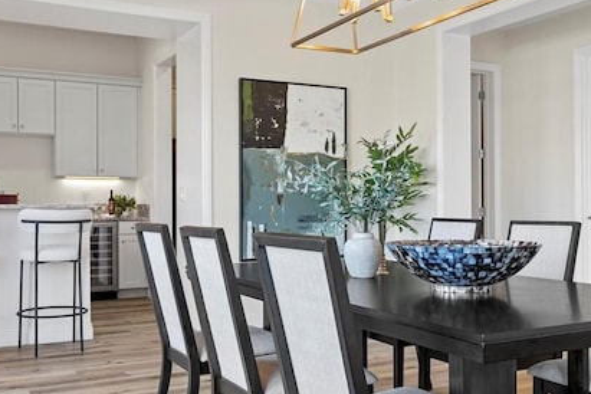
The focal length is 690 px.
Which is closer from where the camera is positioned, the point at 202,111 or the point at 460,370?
the point at 460,370

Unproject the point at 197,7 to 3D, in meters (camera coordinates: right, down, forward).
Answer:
(-0.74, -1.43, 5.20)

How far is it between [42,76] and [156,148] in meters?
1.46

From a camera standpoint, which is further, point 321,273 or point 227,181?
point 227,181

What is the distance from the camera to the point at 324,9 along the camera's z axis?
5731 mm

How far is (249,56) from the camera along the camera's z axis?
5.41 metres

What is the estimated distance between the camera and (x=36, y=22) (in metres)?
5.17

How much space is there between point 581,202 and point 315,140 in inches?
96.3

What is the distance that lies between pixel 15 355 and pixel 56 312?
484 millimetres

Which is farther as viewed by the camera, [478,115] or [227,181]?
[478,115]

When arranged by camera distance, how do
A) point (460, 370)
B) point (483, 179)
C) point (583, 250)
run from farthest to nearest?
1. point (483, 179)
2. point (583, 250)
3. point (460, 370)

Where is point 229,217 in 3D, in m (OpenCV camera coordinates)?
(-0.51, 0.16, 5.31)

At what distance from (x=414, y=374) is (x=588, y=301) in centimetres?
208

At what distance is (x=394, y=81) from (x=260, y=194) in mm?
1618

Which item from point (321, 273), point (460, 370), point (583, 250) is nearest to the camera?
point (321, 273)

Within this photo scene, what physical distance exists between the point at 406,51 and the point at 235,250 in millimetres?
2253

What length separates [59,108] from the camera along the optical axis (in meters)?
7.55

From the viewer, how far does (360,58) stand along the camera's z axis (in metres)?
5.86

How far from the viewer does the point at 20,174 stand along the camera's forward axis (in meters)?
7.65

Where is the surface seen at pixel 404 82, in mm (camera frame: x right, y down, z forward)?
(937, -979, 5879)

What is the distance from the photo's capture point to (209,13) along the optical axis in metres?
5.24

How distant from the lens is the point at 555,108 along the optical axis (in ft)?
20.9

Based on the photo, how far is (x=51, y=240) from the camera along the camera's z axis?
4790 mm
